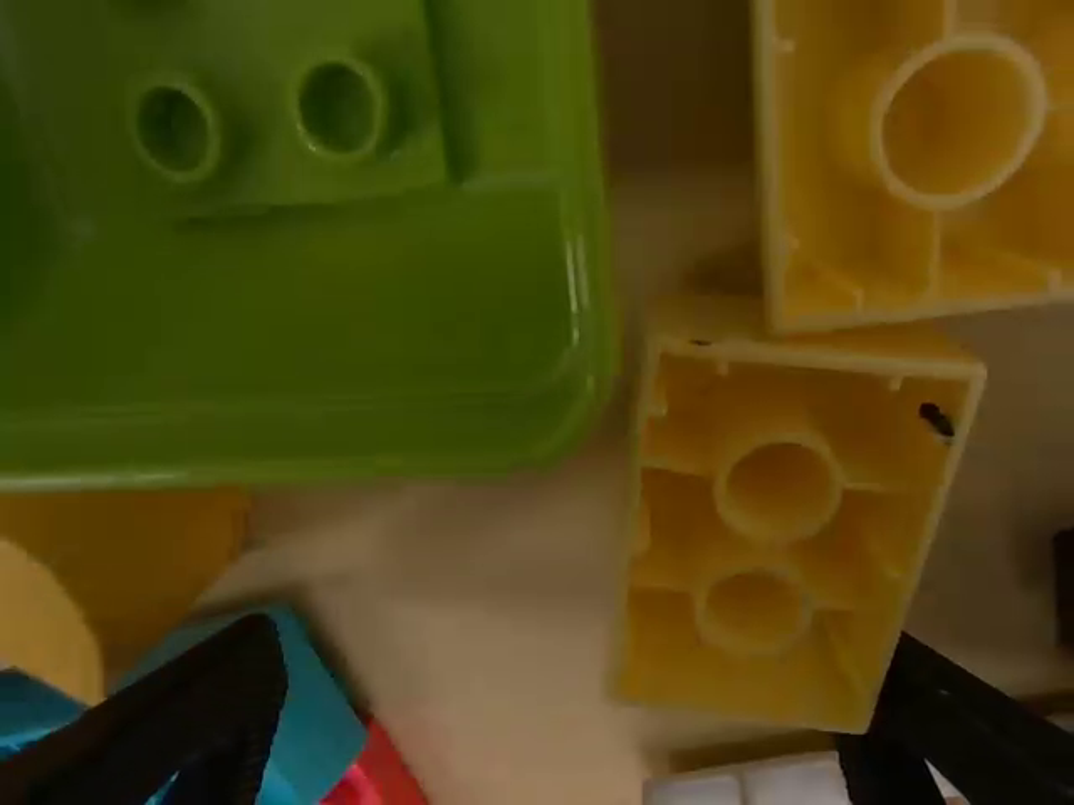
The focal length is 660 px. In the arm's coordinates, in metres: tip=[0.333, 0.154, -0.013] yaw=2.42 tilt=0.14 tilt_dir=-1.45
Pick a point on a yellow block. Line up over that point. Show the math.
Yellow block: at (781, 522)
Where the gripper would land: (561, 600)
Error right in the picture ≈ 0.025 m
Error up in the picture ≈ 0.030 m
Picture right, in the arm's axes = (cos(yaw), sin(yaw)) = (cos(2.42), sin(2.42)) = (-0.751, 0.661)
Picture up, in the arm's axes = (-sin(yaw), cos(yaw)) = (-0.661, -0.751)
Move = error right * picture right + error up * picture up = 0.025 * (-0.751, 0.661) + 0.030 * (-0.661, -0.751) = (-0.039, -0.006) m
Goal = tip + move = (0.333, 0.154) + (-0.039, -0.006) = (0.294, 0.148) m
Distance to move = sqrt((-0.039)^2 + (-0.006)^2) = 0.039 m
Lined up to begin with (within 0.02 m)? 0.039 >= 0.02, so no
